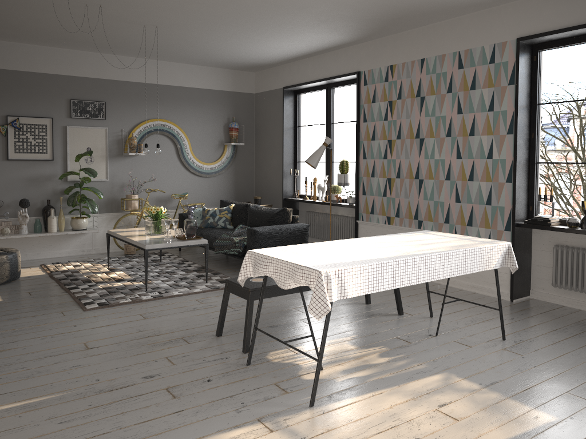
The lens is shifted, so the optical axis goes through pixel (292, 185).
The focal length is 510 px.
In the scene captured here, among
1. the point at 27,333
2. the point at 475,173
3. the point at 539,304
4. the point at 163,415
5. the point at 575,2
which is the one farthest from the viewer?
the point at 475,173

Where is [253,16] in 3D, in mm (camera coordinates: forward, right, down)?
(5616, -435, -1866)

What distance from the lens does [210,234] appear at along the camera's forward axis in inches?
277

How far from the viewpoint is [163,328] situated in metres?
4.19

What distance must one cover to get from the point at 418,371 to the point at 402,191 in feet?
10.5

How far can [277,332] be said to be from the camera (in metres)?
4.11

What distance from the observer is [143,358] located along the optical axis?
3.57 m

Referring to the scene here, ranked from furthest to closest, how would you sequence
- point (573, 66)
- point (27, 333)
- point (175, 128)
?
1. point (573, 66)
2. point (175, 128)
3. point (27, 333)

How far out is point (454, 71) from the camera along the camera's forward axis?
222 inches

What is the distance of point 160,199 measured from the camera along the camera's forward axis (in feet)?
26.8

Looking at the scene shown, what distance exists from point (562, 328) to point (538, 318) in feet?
1.01

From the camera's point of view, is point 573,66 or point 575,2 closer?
point 575,2

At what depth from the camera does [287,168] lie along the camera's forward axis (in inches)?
331

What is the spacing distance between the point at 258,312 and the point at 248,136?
589 centimetres

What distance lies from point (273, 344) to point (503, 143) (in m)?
3.11

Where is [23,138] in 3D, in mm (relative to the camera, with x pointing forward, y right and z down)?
(6992, -3718, -640)

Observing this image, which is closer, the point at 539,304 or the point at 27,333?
the point at 27,333

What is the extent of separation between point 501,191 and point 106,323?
3990mm

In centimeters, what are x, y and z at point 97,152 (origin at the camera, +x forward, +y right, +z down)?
(757, -292, -48)

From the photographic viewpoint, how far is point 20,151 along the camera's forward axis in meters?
6.97

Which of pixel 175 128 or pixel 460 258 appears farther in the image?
pixel 175 128

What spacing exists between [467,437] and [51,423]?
2163mm

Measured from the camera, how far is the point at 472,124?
546 cm
